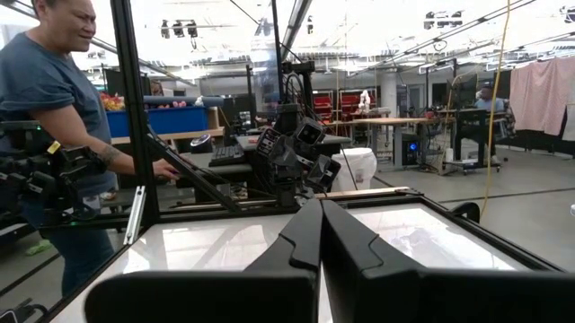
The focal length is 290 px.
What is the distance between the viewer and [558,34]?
5280mm

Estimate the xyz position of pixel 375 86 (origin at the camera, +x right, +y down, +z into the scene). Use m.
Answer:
(1.657, -1.569, 5.888)

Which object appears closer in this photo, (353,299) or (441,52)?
(353,299)

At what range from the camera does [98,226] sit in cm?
85.0

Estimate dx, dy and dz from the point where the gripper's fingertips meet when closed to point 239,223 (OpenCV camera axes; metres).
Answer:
(-0.157, 0.145, 0.703)

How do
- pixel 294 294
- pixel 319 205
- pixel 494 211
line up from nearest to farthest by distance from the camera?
pixel 294 294 < pixel 319 205 < pixel 494 211

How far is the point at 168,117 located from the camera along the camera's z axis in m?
3.266

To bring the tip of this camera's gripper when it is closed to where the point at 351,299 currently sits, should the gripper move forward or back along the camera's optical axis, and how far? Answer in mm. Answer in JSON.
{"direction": "back", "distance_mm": 43}

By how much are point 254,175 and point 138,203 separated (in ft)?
1.985

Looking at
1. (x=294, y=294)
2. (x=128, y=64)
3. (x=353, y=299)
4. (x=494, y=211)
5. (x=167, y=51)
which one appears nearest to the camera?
(x=294, y=294)

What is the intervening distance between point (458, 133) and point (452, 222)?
5.636m

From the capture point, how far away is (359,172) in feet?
16.332

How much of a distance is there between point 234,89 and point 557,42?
6.030 meters

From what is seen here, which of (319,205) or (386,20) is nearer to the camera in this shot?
(319,205)

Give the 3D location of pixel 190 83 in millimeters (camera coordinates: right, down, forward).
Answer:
(-1864, -1484, 5374)

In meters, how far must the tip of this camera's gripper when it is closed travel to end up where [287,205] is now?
0.770

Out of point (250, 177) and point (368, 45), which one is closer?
point (250, 177)

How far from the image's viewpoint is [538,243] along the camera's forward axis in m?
2.806

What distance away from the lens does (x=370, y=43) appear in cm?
552.6

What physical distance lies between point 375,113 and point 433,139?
4.340 feet

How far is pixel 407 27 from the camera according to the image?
17.876 ft

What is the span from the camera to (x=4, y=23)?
3.865 meters

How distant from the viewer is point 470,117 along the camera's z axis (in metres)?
5.474

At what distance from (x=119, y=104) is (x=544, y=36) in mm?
7034

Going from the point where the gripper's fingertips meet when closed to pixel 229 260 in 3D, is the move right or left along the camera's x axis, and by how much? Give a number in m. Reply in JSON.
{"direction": "left", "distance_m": 0.144}

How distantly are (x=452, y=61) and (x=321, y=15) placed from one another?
2.760m

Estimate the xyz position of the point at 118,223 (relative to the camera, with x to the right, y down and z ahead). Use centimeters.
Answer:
(-50.7, 17.2, 84.8)
